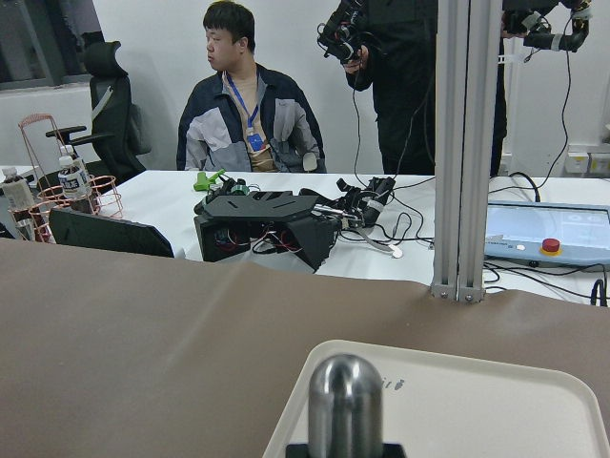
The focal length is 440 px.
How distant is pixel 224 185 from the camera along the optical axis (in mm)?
1157

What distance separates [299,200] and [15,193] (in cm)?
74.5

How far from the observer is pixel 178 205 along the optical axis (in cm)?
134.1

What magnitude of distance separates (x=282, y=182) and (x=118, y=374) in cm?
88.8

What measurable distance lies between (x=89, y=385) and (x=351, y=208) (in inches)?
23.98

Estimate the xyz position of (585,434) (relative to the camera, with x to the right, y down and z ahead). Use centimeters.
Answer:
(26.7, 19.7, 41.8)

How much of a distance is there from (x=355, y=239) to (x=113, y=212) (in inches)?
30.47

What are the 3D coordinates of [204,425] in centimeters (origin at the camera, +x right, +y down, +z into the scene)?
(-11.2, 21.8, 48.6)

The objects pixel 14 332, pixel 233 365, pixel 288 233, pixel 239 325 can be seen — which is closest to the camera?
pixel 233 365

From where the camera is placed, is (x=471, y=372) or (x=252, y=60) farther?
(x=252, y=60)

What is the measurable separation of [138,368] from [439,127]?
486 mm

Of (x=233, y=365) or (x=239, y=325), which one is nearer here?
(x=233, y=365)

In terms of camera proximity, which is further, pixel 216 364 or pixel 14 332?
pixel 14 332

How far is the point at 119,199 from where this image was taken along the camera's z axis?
136.8 centimetres

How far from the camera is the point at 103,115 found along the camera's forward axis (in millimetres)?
2681

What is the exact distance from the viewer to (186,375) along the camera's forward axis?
0.56m

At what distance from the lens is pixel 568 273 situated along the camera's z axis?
0.76 metres

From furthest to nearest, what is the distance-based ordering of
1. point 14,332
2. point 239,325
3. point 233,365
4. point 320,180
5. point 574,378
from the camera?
point 320,180
point 14,332
point 239,325
point 233,365
point 574,378

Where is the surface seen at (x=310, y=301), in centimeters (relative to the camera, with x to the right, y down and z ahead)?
(0.6, 11.1, 65.9)

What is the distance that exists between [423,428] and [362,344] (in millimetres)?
128

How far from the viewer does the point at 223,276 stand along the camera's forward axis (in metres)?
0.75

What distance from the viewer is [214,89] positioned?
189.3 cm

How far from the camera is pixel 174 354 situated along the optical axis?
0.59 metres
